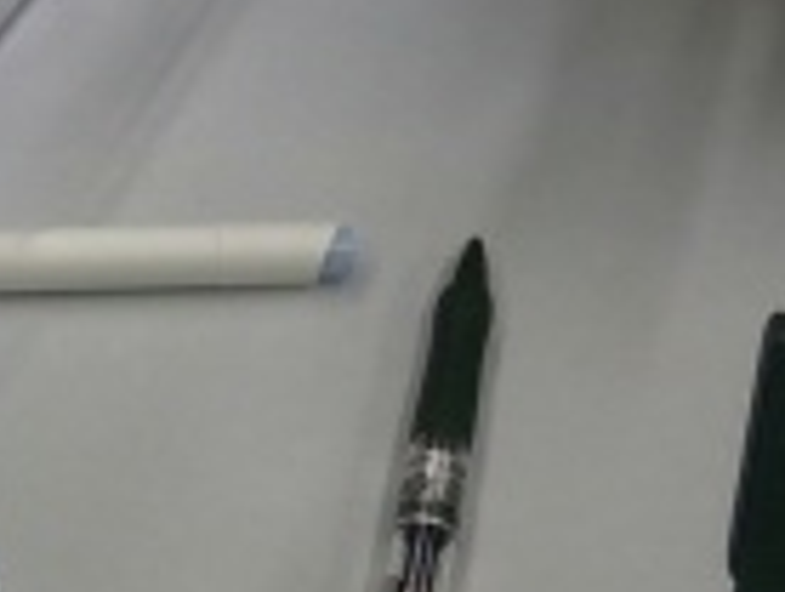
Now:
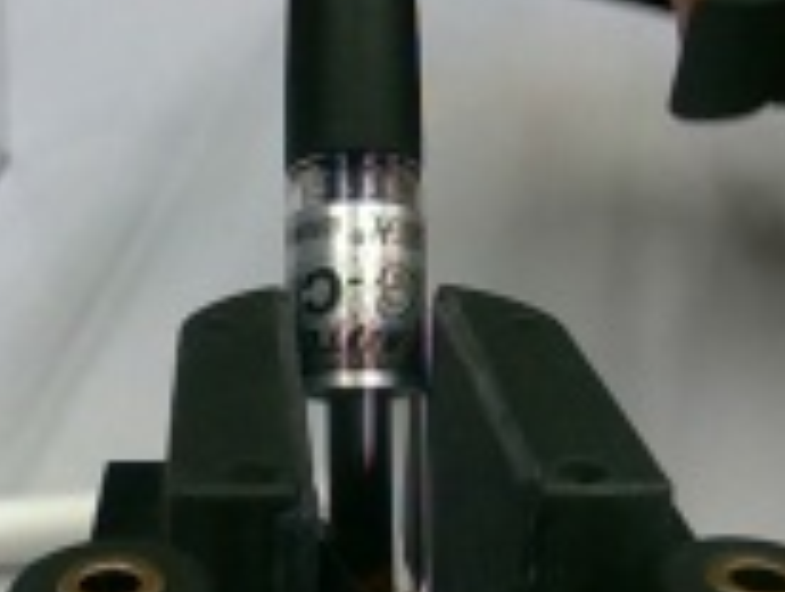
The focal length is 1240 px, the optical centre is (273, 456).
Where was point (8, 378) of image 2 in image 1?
[101, 114]
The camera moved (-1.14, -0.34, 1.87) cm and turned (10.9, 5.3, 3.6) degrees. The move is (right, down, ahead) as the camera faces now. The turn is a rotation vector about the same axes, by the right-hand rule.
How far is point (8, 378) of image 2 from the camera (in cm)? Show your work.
Same point in image 1: (101, 114)
Lens distortion: small
Corrected for the turn = (101, 114) rotated by (-10.9, -5.3, -3.6) degrees = (-24, 369)
Shift in x = -24 − 8 = -32 px
Pixels from centre = -24 − 273 = -297 px
Depth = (focal length × move right − pixels from centre × move ahead) / shift = (1240 × (-1.14) − (-297) × 1.87) / (-32) = (-1413.6 − (-555.39)) / (-32) = -858.21 / (-32) = 26.8 cm
